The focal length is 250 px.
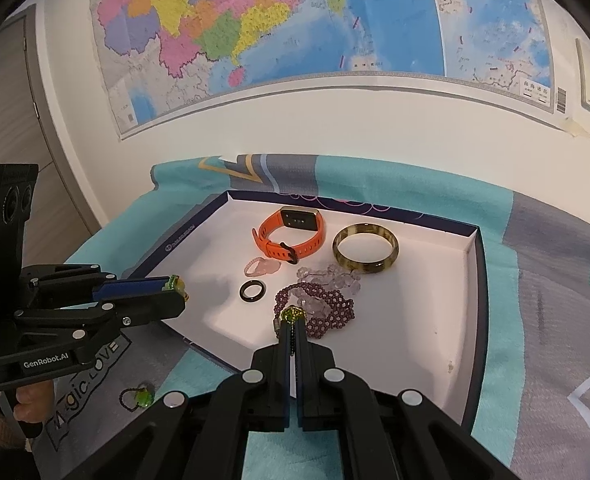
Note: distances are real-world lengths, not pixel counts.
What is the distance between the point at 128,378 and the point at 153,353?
3.5 cm

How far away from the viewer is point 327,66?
24.7cm

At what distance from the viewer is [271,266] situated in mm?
228

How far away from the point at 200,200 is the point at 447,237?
0.356 metres

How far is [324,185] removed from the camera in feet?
1.078

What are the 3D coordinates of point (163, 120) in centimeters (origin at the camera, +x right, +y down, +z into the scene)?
(-27.7, -26.4, 43.9)

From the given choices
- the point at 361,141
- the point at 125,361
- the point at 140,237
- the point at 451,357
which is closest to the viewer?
the point at 451,357

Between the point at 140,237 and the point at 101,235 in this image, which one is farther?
the point at 101,235

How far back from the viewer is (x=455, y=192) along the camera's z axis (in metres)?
0.239

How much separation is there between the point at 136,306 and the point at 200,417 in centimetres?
8.9

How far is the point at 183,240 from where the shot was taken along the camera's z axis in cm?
26.8

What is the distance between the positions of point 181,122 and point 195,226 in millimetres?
280

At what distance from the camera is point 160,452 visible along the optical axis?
3.8 cm

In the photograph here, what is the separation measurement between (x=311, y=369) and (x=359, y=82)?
0.952 ft

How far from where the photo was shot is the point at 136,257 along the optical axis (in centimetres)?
29.7

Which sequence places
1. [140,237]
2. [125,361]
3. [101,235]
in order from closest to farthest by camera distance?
[125,361], [140,237], [101,235]

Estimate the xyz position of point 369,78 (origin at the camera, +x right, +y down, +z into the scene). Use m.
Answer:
(0.084, -0.187, 0.234)

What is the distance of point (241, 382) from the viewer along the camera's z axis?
7.1 cm

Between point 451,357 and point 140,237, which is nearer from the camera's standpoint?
point 451,357

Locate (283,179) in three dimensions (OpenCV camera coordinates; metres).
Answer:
(-0.016, -0.089, 0.362)

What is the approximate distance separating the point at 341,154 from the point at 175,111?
34.0cm

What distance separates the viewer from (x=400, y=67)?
0.208 metres
